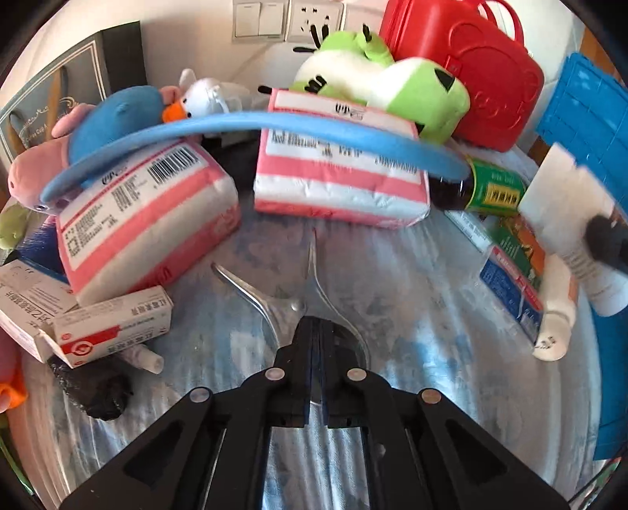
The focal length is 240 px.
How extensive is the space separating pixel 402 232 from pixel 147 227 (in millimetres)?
176

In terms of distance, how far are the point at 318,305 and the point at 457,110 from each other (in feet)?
0.75

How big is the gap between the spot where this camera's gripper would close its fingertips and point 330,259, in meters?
0.05

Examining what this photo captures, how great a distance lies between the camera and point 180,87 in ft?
0.48

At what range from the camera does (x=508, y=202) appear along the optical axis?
15.4cm

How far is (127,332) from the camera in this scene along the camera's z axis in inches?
3.61

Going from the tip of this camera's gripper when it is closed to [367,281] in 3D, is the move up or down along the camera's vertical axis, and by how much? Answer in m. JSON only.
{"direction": "up", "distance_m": 0.024}

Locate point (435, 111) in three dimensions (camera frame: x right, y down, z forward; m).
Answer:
(0.111, -0.140, 0.166)

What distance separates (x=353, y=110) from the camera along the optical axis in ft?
0.47

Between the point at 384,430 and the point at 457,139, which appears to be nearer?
the point at 384,430

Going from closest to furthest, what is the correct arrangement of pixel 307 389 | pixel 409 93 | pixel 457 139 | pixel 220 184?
pixel 307 389, pixel 220 184, pixel 409 93, pixel 457 139

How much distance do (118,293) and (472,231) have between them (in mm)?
268

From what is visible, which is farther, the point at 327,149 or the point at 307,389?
the point at 327,149

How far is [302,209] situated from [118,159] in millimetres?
141

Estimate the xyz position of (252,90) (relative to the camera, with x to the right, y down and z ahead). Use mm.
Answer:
(-100, -291, 313)

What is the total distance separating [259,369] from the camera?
0.12 metres

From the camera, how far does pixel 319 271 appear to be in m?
0.16

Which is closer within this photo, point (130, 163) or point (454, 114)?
point (130, 163)

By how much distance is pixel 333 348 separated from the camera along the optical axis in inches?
3.71

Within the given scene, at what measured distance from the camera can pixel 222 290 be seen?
14.0 cm

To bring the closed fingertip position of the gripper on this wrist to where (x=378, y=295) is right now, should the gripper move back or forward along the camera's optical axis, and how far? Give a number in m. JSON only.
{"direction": "forward", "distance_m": 0.021}

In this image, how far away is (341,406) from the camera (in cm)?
6.7

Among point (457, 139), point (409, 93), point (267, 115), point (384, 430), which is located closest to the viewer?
point (384, 430)

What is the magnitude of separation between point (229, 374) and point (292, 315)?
0.05m

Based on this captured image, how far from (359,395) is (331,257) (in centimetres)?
10.4

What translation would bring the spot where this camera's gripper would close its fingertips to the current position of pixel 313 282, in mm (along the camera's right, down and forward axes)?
(1, -24, 21)

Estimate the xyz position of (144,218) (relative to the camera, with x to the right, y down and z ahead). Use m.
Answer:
(-0.089, -0.025, 0.102)
